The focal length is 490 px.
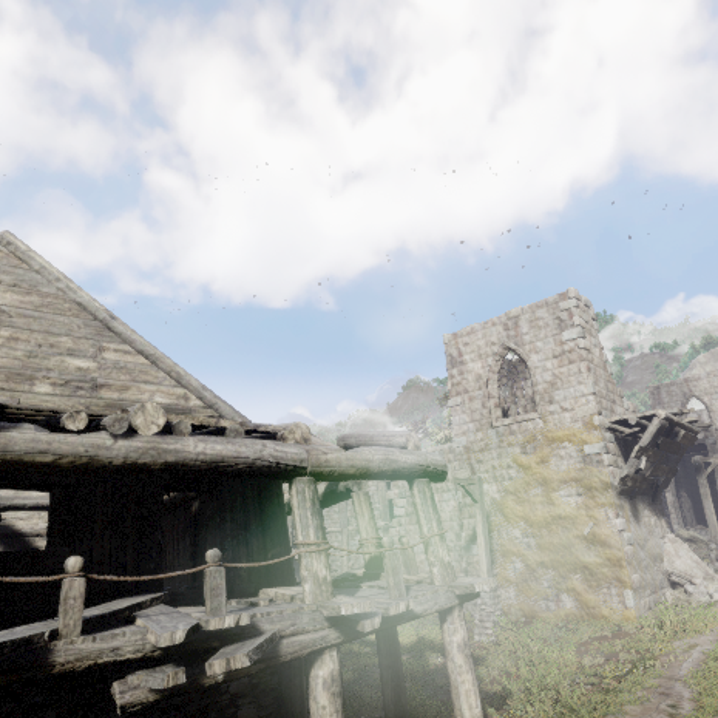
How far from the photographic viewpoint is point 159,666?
574cm

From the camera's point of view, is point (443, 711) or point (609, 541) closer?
point (443, 711)

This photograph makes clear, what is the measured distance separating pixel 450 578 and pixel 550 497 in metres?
10.0

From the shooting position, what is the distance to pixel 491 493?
18.3 metres

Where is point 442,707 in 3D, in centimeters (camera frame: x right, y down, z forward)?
(170, 702, 955)

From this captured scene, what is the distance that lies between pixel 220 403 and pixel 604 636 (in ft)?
40.6

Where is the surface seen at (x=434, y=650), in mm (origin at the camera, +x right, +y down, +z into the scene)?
(2498, 9463, 15456)

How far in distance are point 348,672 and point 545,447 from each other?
31.7 ft

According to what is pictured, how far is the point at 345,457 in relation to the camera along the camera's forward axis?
8090 millimetres

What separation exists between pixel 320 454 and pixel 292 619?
2383 millimetres

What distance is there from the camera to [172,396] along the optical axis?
9.44 meters

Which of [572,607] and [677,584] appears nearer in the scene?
[572,607]

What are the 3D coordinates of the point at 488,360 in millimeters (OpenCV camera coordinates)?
(5384, 129, 19759)

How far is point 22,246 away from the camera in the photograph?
903 centimetres

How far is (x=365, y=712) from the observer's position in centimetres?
1069

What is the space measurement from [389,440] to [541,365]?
10.6 meters

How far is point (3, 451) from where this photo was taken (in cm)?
583

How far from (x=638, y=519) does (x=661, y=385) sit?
24421mm

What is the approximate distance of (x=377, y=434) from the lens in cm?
1004

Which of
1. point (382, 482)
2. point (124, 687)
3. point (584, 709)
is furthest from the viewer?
point (382, 482)

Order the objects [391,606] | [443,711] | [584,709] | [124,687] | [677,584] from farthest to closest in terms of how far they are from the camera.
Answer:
[677,584], [443,711], [584,709], [391,606], [124,687]

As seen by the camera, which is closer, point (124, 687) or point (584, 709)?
point (124, 687)

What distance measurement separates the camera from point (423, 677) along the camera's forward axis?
1258cm
